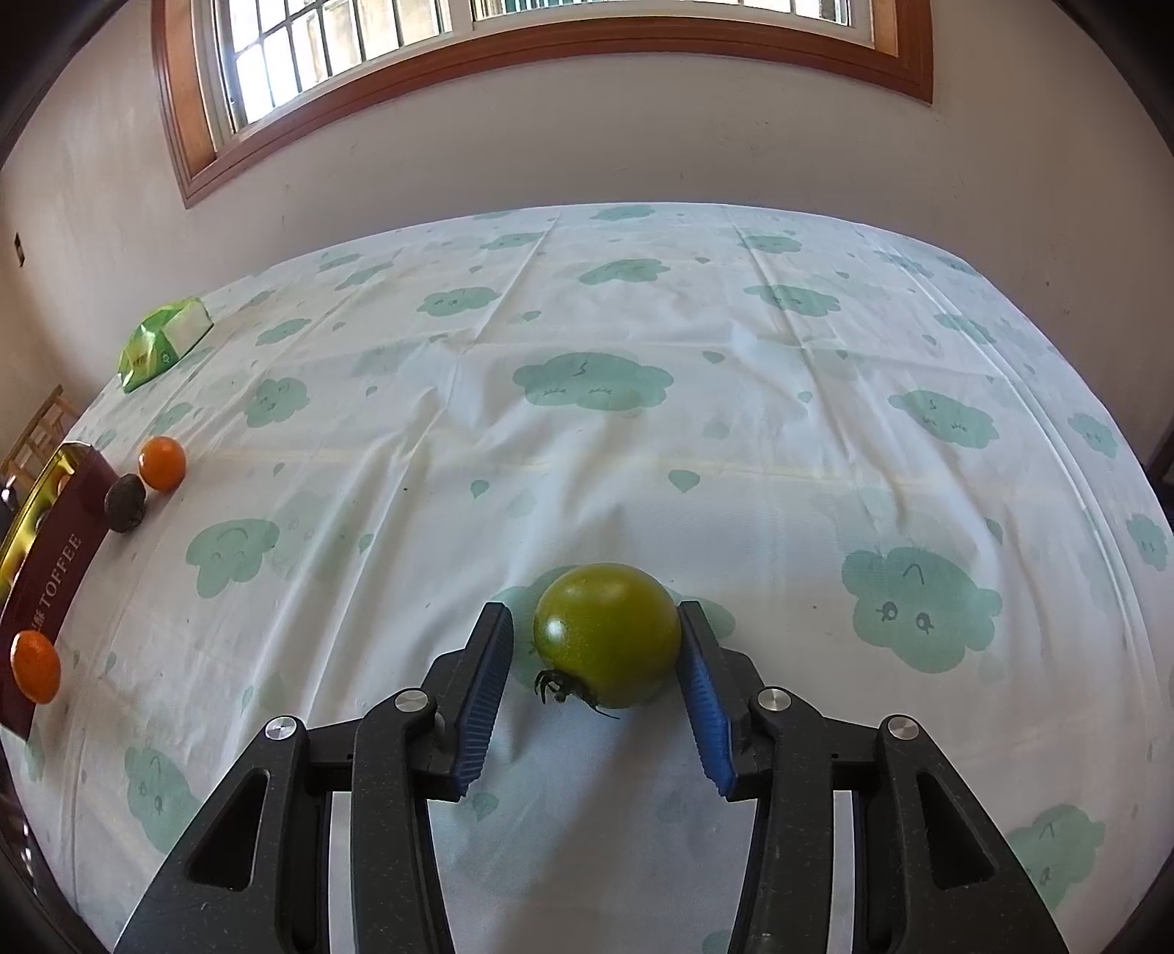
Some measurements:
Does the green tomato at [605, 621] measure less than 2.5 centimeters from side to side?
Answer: no
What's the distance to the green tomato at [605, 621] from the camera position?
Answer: 9.9 centimeters
